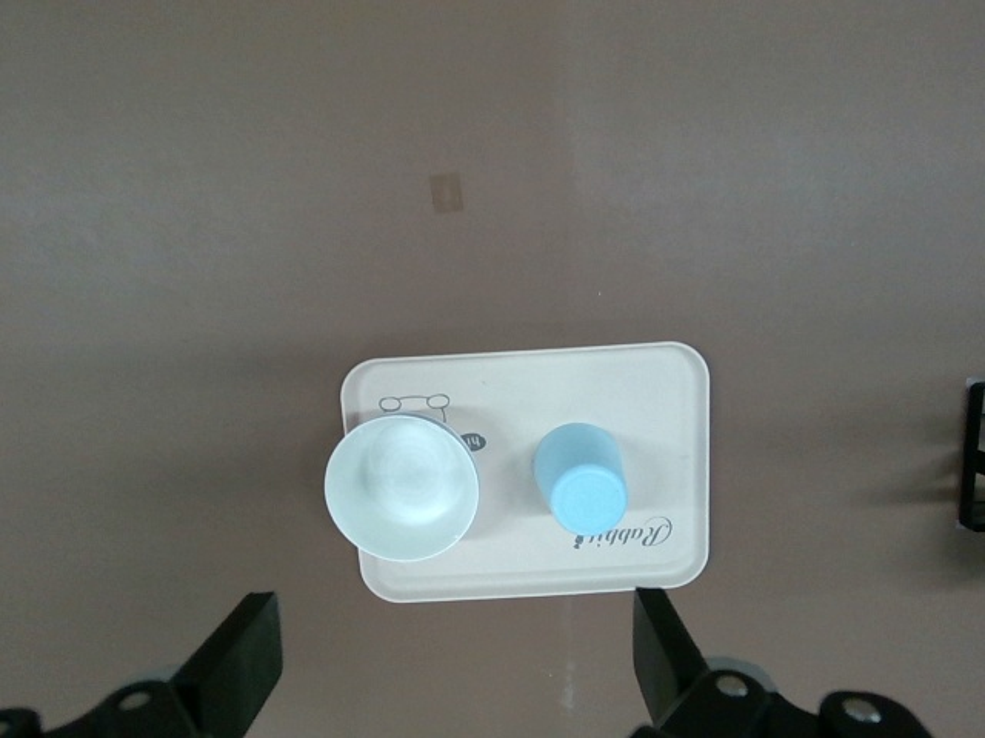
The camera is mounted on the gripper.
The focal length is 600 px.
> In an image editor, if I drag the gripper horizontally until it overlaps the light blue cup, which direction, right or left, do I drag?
right
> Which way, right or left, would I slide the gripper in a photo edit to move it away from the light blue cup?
left
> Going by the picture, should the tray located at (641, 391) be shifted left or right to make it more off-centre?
right
